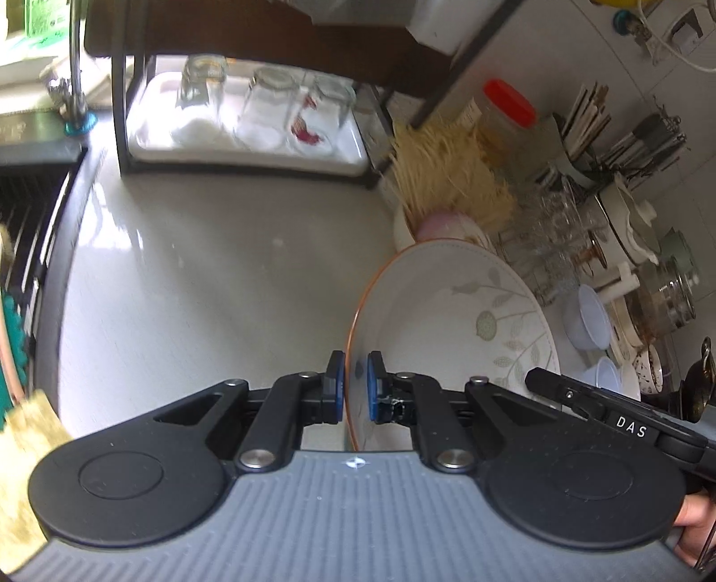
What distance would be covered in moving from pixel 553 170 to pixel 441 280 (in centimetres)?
38.4

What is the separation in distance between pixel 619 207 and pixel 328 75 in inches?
20.57

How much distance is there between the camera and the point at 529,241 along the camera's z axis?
0.40 metres

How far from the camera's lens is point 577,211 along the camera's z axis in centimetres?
37.7

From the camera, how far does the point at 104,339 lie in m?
0.20

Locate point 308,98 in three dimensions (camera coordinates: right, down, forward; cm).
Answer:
(-5.4, -20.0, 32.7)

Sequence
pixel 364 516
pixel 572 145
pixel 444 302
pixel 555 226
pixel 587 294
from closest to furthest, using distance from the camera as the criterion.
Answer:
1. pixel 364 516
2. pixel 444 302
3. pixel 555 226
4. pixel 572 145
5. pixel 587 294

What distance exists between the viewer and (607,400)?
14.7 centimetres

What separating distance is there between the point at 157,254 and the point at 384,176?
0.26 meters

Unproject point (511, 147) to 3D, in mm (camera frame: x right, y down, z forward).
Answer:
(242, -208, 456)

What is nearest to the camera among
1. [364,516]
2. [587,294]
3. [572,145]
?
[364,516]

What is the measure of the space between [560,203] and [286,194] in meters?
0.35

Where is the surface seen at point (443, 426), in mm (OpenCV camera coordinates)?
(20, 34, 71)

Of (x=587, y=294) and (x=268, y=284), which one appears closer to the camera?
(x=268, y=284)

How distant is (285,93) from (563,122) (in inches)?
18.25

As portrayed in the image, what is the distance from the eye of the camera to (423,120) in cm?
30.6

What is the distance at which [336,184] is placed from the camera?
37.8 cm

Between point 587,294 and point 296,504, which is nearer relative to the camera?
point 296,504

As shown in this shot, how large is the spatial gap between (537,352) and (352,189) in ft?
0.89

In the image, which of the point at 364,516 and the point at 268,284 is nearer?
the point at 364,516

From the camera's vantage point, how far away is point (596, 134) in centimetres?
39.7

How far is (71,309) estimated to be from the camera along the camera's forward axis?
0.20 meters

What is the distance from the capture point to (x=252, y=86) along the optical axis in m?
0.29
